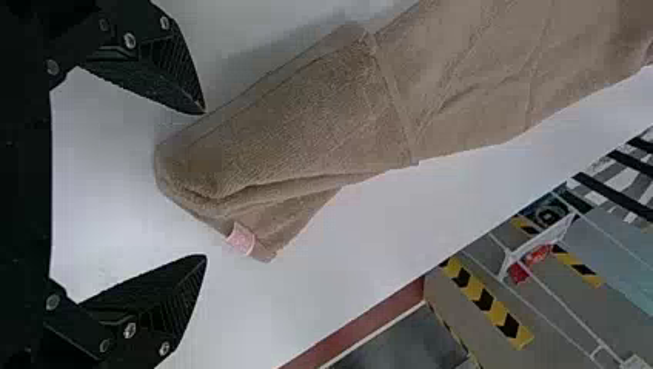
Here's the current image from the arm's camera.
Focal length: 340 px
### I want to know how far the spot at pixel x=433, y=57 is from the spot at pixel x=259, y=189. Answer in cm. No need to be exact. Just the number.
18

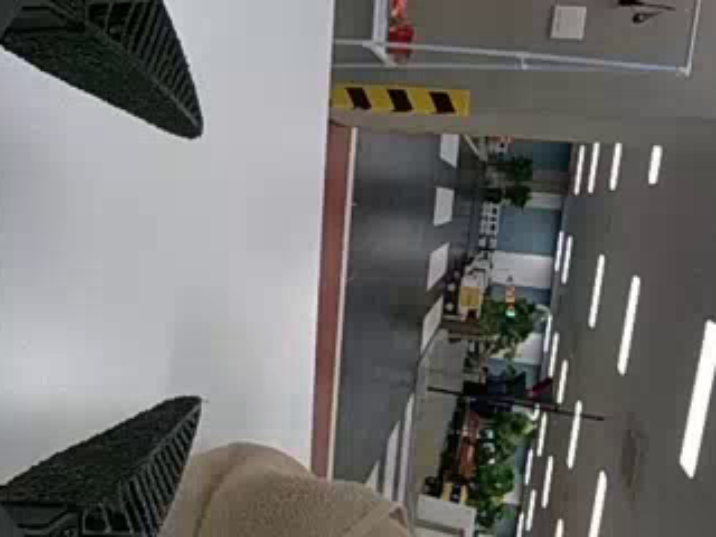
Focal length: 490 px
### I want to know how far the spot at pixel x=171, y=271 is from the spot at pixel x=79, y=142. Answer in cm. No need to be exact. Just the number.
12

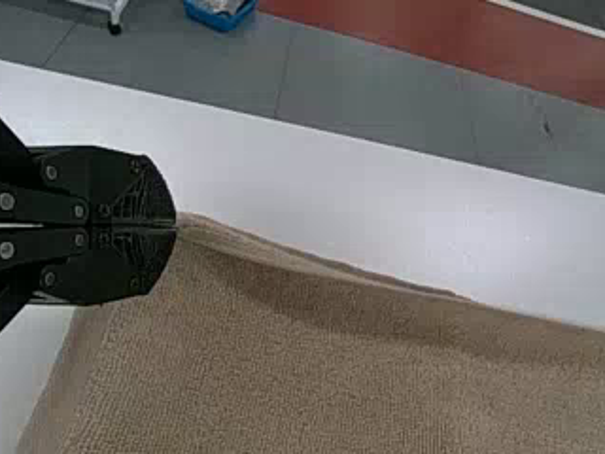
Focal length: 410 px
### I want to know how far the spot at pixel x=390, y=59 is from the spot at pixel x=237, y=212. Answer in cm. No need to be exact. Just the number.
182

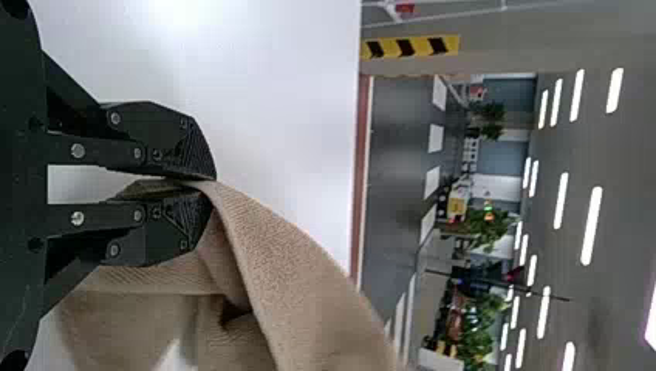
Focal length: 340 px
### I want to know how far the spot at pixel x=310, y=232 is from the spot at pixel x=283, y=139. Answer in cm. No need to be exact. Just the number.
14

